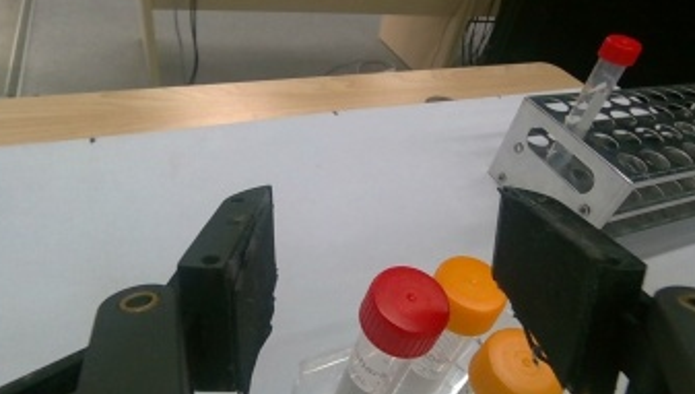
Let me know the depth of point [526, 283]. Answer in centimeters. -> 8.9
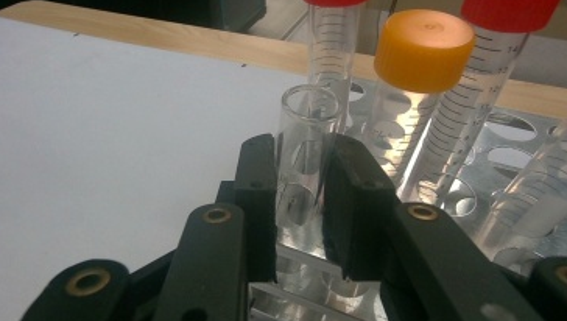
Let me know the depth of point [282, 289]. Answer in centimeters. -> 10.2
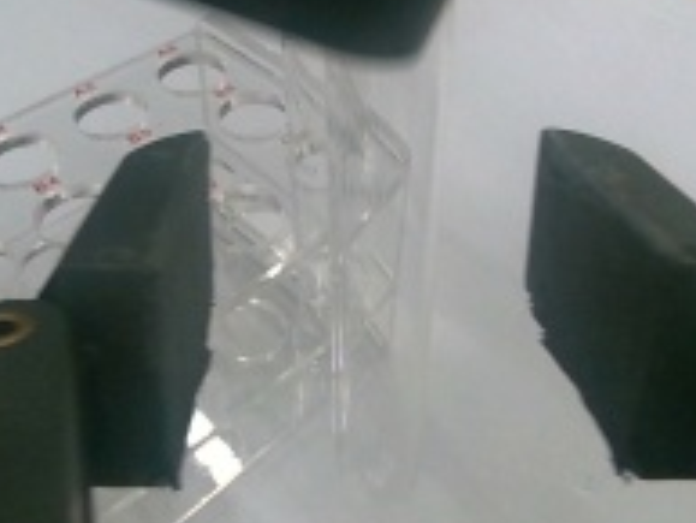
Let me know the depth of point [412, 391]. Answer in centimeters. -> 21.7
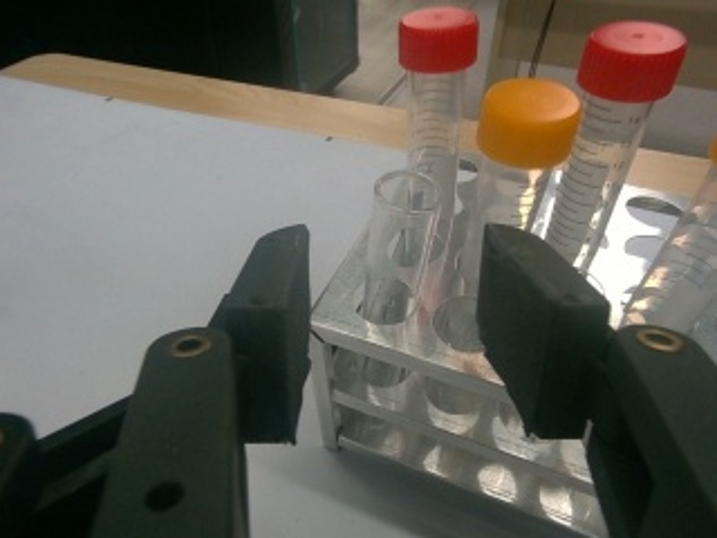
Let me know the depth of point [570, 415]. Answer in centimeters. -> 8.0
